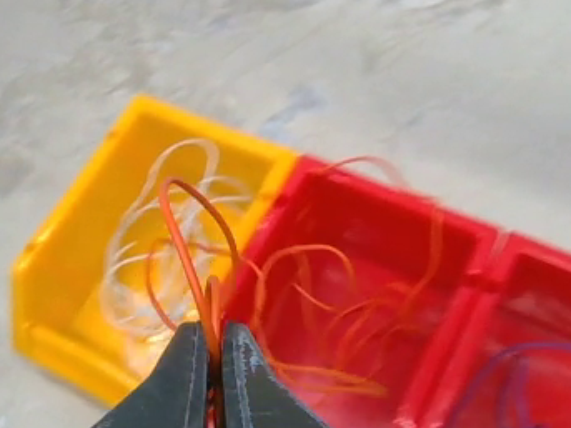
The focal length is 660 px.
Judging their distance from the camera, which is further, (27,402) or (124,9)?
(124,9)

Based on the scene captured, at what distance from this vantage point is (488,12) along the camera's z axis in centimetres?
53.1

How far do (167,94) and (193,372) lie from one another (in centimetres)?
44.5

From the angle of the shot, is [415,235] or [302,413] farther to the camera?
[415,235]

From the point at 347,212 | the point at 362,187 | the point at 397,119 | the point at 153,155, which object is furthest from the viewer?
the point at 397,119

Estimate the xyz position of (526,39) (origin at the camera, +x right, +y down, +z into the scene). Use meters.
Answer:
(0.178, -0.129, 0.514)

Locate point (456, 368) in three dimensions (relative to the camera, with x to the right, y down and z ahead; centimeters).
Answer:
(8.2, 7.5, 31.9)

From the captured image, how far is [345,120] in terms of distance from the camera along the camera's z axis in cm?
49.6

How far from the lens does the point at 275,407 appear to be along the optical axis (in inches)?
3.63

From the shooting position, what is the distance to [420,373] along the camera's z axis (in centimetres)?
32.2

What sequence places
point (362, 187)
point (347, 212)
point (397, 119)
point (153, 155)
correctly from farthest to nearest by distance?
1. point (397, 119)
2. point (153, 155)
3. point (347, 212)
4. point (362, 187)

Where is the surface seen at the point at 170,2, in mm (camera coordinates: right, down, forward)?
(-101, -184, 577)

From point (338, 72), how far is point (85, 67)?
213mm

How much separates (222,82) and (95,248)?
178 millimetres

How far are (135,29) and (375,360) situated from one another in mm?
350

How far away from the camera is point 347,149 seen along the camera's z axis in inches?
19.05

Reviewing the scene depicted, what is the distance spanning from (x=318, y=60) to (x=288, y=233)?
19.2cm

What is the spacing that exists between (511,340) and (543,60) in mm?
220

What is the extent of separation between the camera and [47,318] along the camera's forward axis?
0.403 meters

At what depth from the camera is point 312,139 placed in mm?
491

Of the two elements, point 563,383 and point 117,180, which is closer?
point 563,383

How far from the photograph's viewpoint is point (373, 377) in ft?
1.307

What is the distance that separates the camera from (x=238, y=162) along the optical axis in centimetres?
40.5
